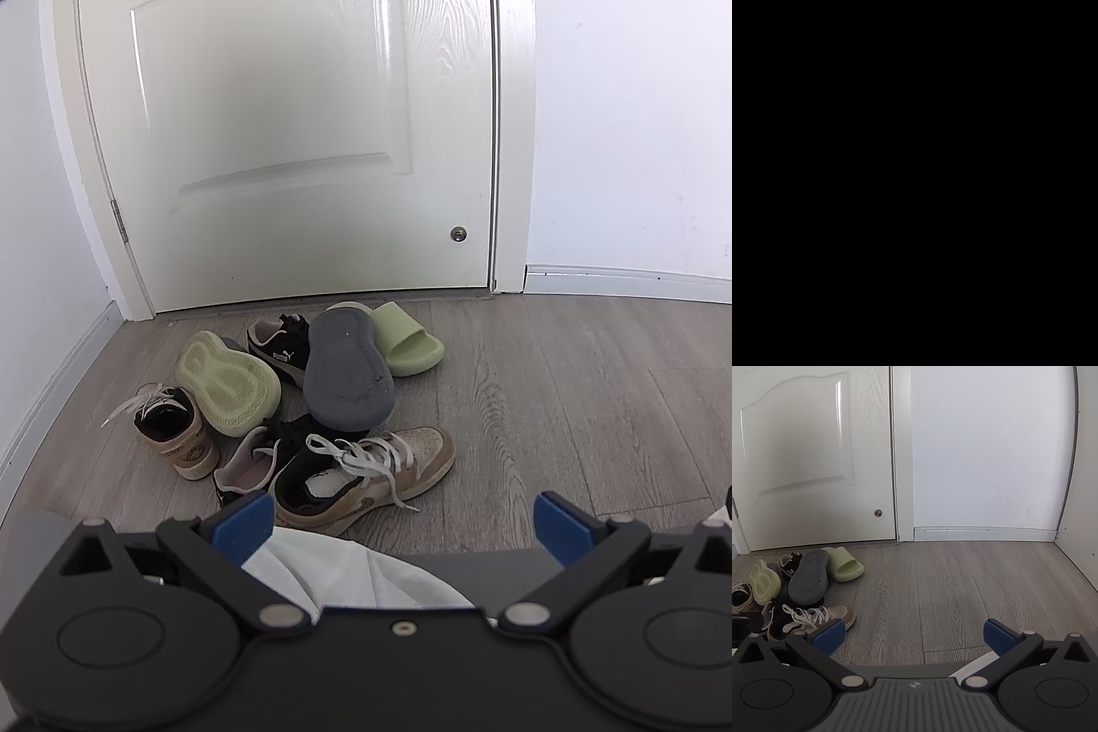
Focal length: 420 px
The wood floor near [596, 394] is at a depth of five hundred ninety-one millimetres.
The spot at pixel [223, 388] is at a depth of five hundred fifty-six millimetres.
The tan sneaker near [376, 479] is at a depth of four hundred thirty-nine millimetres.
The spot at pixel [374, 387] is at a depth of five hundred twelve millimetres.
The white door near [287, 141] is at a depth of six hundred sixty-seven millimetres.
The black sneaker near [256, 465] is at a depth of five hundred fourteen millimetres.
